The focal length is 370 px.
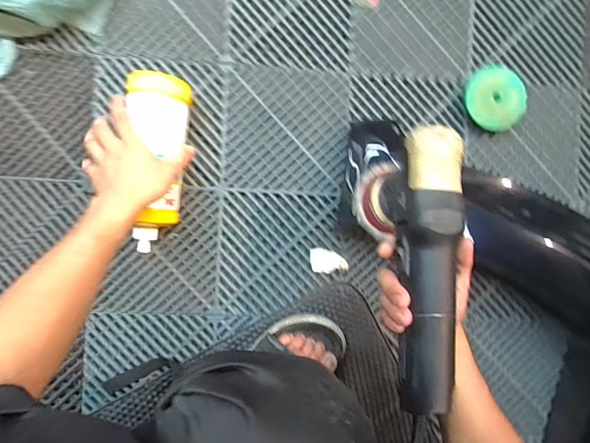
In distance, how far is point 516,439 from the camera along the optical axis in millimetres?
391

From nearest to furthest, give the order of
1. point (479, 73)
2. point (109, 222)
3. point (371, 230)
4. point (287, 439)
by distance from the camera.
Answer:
point (287, 439)
point (109, 222)
point (371, 230)
point (479, 73)

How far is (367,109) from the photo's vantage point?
0.592 m

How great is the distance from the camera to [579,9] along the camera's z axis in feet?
1.918

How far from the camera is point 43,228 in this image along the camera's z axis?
1.941 feet

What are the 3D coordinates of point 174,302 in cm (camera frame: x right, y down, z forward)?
(-18.7, 12.6, 60.1)

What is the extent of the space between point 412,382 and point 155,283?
16.11 inches

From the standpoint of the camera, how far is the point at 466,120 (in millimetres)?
583

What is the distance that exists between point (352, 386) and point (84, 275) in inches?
16.69

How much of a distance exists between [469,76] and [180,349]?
0.636 m

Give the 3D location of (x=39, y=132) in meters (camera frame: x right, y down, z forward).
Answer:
(-0.389, -0.137, 0.591)

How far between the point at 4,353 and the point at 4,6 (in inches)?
18.36

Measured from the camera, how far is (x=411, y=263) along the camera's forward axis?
0.396 meters

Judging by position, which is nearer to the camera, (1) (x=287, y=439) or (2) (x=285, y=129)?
(1) (x=287, y=439)

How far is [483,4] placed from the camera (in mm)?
583

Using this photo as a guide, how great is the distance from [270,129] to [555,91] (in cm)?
48.2

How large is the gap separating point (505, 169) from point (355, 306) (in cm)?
33.6

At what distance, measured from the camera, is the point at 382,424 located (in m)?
0.600

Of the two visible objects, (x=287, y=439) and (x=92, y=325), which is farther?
(x=92, y=325)

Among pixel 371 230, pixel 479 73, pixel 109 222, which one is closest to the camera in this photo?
pixel 109 222

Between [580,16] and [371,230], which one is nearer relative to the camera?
[371,230]

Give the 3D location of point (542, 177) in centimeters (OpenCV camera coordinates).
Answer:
(41.2, -7.3, 59.0)

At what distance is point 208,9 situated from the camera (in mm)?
583
